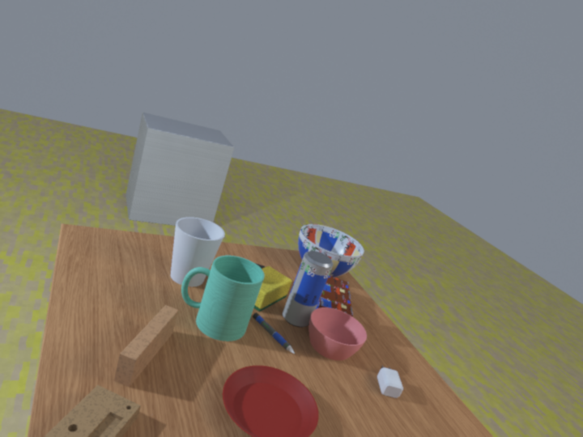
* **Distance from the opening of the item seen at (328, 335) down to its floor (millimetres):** 41
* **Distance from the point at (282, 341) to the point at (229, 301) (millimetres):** 125
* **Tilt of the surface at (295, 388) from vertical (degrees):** 49
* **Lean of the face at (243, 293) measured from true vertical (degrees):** 0
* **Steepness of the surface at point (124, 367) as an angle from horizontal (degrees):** 90
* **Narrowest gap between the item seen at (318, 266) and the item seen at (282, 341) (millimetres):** 45
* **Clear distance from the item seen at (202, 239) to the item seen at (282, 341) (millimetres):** 119
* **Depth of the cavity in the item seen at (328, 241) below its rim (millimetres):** 78
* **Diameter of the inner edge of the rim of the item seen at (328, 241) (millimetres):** 150
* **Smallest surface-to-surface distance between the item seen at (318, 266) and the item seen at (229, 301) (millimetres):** 82
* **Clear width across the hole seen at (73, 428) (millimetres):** 10
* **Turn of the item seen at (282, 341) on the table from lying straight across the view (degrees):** 46
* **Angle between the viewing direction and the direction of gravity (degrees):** 70
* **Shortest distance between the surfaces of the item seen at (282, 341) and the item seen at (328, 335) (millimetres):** 41
